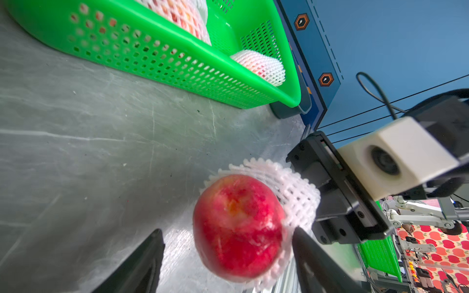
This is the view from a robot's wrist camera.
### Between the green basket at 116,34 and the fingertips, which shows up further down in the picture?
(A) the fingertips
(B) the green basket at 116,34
(A)

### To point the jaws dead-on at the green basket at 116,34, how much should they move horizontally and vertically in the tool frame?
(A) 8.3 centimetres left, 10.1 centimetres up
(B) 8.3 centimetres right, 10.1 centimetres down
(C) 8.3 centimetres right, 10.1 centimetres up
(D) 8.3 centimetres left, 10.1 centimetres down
(A)

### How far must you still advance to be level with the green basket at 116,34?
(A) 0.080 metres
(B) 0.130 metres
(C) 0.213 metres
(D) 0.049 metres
(A)

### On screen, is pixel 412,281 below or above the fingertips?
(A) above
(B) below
(B)

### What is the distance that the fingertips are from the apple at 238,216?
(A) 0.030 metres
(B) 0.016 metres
(B)

